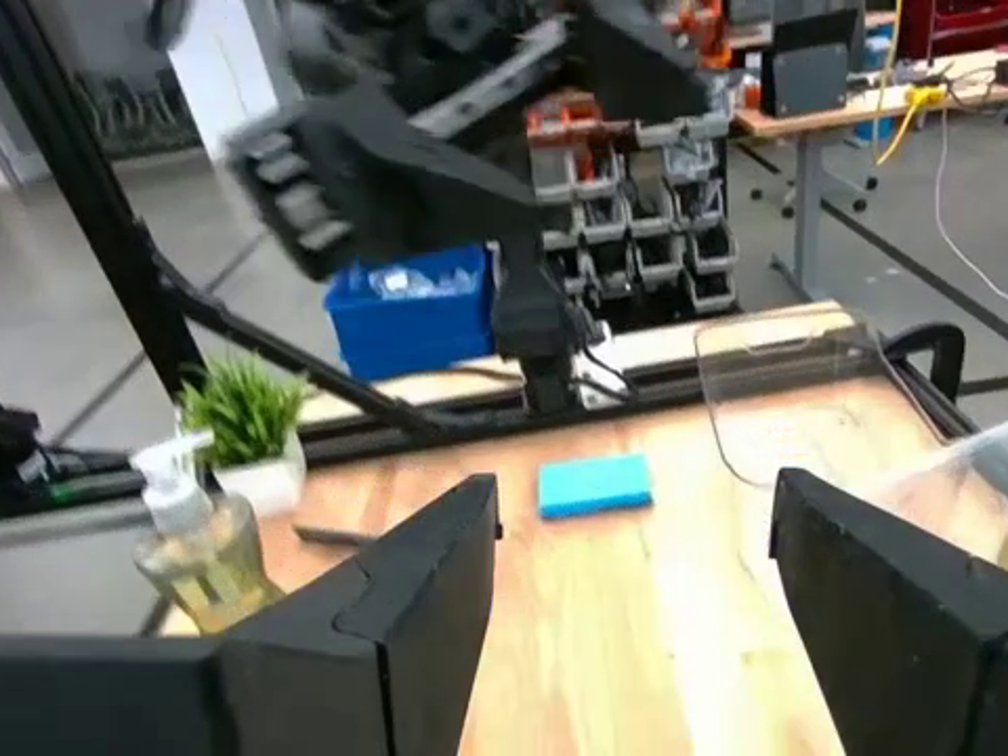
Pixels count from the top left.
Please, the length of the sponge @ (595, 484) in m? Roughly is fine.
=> 0.10 meters or so.
